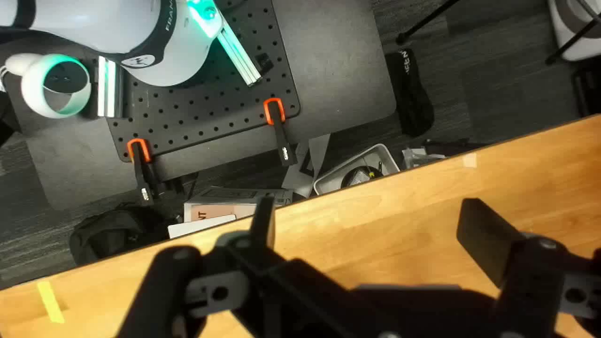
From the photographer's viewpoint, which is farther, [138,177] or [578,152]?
[578,152]

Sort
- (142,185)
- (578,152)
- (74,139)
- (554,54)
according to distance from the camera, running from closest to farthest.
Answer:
(142,185) → (74,139) → (578,152) → (554,54)

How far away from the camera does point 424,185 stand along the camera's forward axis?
0.634m

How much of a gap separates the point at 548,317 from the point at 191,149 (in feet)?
1.809

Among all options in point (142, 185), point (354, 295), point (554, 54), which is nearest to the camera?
point (354, 295)

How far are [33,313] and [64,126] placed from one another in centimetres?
37.9

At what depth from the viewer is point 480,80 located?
1.423 metres

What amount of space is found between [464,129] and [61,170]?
54.89 inches

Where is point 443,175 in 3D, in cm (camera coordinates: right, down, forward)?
(26.0, 0.8, 63.2)

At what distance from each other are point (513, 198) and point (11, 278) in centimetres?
188.2

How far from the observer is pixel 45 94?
539mm

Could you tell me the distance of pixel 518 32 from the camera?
4.615ft

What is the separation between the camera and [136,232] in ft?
4.052

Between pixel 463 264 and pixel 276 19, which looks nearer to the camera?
pixel 276 19

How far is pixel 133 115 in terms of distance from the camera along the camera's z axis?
55.4 cm

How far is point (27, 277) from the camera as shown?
4.836 feet

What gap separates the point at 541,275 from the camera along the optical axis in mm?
92

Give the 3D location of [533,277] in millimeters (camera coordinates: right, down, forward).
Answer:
(61, 28, 91)

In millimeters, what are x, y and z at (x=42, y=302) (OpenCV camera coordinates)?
(-494, 252, 658)

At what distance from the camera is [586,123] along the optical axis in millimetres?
622

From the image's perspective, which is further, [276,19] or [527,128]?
[527,128]

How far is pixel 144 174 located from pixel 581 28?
60.86 inches

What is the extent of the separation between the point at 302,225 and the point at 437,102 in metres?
1.045
